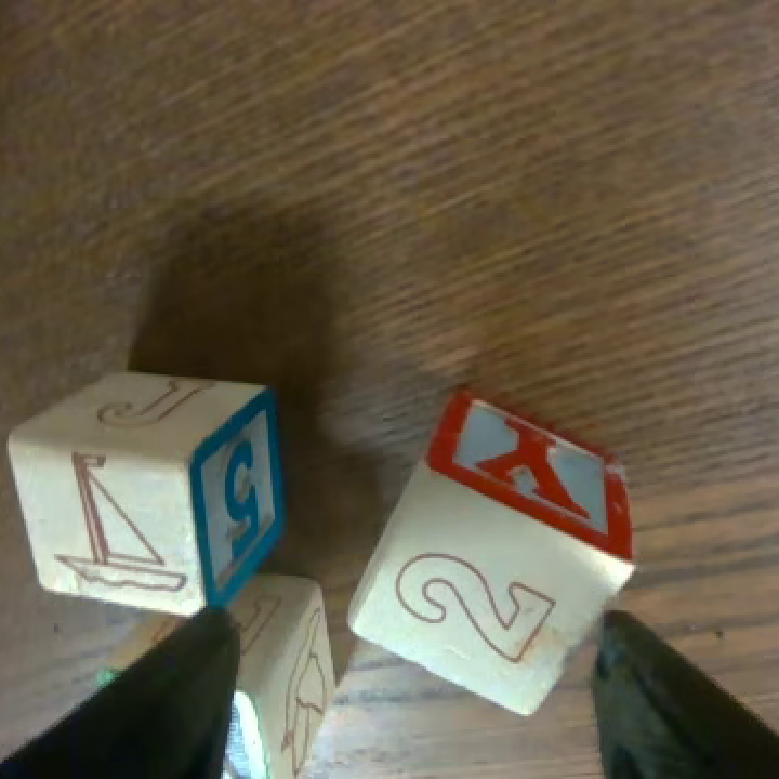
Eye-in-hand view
**i need the depth for the block @ column 500, row 563
Answer in centimetres. Digits only.**
9.2

**For my lab report, what is the width of the block @ column 500, row 563? Answer in centimetres. Digits only.**
3.0

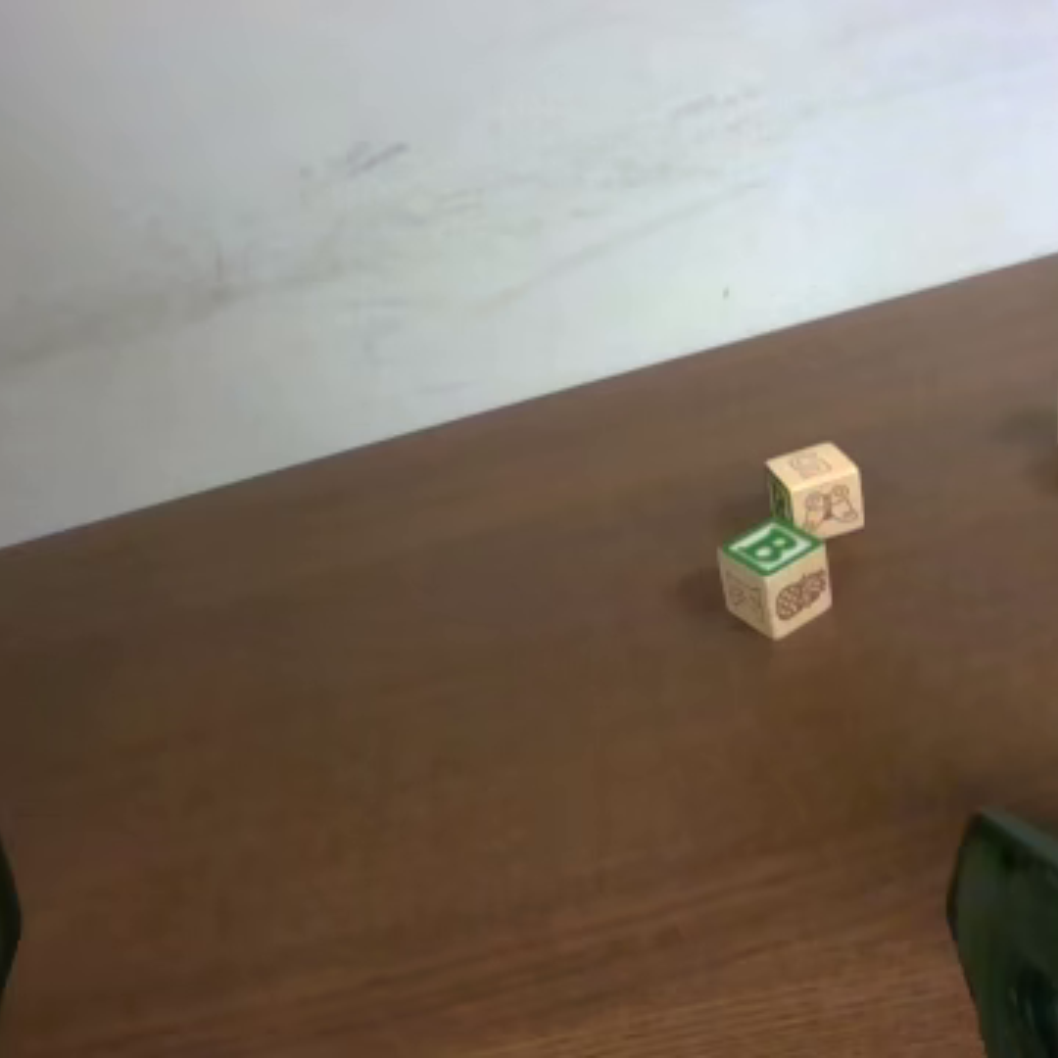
**i need the depth for the block @ column 771, row 562
Answer in centimetres. Digits only.**
35.6

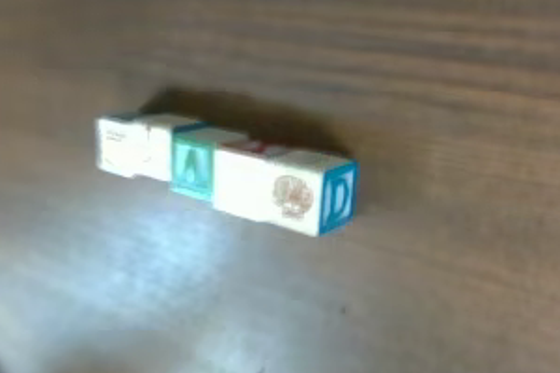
**i need the depth for the block @ column 314, row 178
Answer in centimetres. Digits only.**
25.8

